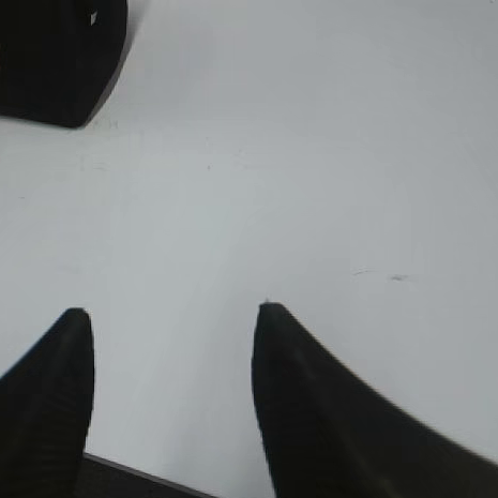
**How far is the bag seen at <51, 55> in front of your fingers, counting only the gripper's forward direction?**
Approx. 32.4 cm.

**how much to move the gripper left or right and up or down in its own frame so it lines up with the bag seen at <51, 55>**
8.8 cm left; 3.4 cm up.

